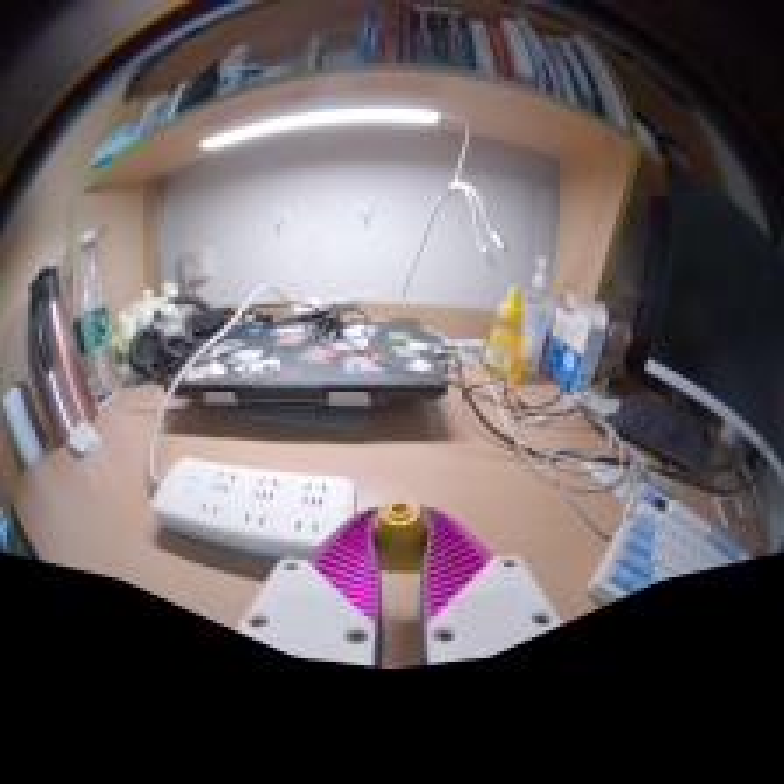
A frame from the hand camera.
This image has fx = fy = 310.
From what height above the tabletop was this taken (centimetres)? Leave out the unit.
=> 21.5
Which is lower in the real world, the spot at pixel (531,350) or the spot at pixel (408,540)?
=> spot at pixel (531,350)
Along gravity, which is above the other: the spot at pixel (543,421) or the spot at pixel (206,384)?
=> spot at pixel (206,384)
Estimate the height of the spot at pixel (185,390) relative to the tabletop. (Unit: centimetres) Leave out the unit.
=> 5.2
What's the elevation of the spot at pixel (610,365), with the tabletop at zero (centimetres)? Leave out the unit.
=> 4.5
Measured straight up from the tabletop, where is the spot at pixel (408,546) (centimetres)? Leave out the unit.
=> 9.1
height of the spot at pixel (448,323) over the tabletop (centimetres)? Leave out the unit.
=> 4.6
